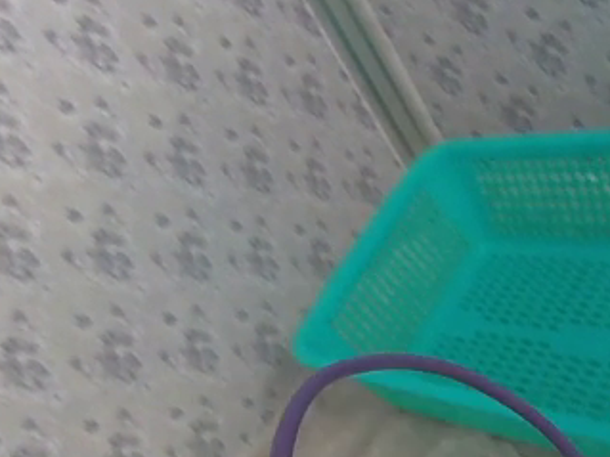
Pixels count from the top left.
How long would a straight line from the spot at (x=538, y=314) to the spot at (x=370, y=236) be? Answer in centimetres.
15.6 centimeters
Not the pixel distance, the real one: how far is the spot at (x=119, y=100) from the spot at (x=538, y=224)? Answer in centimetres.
38.6 centimeters
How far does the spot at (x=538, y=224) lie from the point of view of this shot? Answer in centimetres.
69.1 centimeters
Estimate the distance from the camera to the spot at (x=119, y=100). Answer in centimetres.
63.3 centimeters
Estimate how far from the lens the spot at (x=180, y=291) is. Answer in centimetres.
67.4 centimeters
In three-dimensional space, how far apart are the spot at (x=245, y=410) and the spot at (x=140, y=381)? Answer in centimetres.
12.9 centimeters
